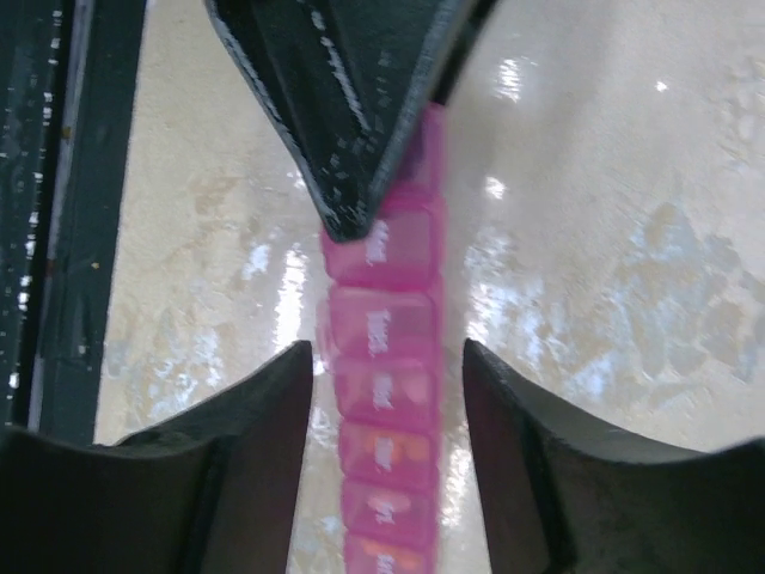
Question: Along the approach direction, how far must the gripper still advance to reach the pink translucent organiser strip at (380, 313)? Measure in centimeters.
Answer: That'd be 1.5 centimeters.

